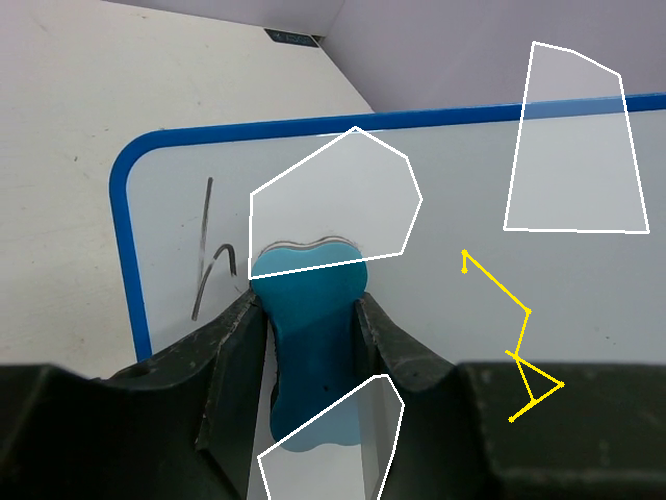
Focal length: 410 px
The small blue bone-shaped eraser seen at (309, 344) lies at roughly 13.3 cm from the camera.
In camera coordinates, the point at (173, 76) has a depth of 48.3 cm.
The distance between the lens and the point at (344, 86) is 69.7 cm.
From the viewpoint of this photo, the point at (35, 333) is 26.5 cm away.
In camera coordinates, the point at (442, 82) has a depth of 66.0 cm.
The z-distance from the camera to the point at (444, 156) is 14.5 cm.
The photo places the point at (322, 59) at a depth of 71.1 cm.
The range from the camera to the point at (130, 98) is 42.7 cm.
